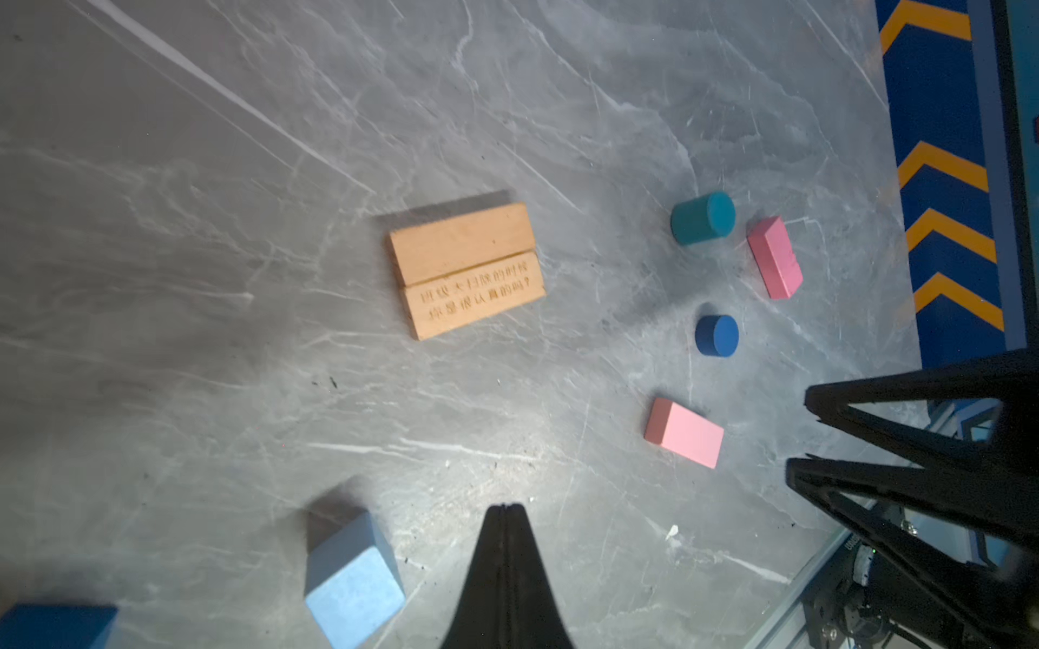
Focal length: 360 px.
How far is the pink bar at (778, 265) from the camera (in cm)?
29.2
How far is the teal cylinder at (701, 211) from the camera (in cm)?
23.4
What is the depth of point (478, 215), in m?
0.19
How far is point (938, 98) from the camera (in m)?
0.46
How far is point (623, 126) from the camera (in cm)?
24.9
